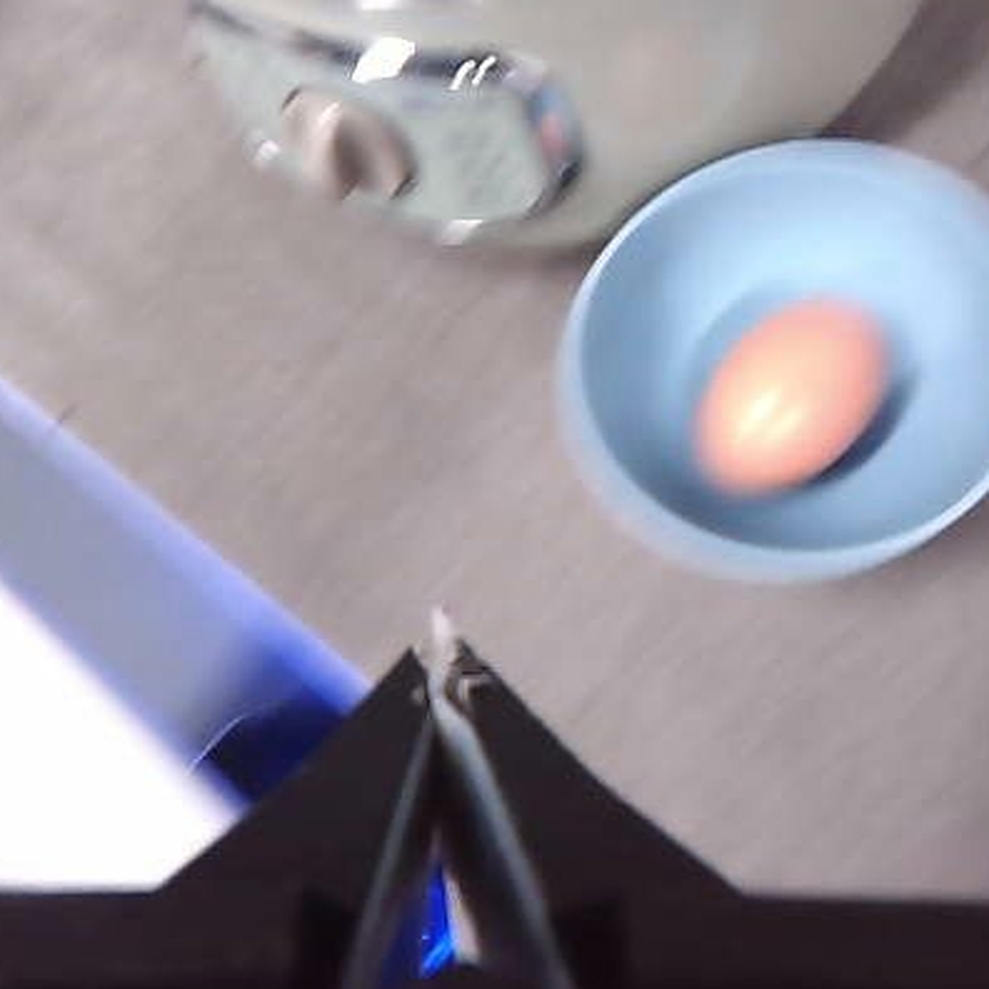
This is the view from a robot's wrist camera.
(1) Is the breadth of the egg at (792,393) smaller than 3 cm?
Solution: No.
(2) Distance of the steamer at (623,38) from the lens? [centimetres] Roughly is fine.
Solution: Roughly 28 cm.
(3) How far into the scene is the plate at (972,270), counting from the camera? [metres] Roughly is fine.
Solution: Roughly 0.30 m.
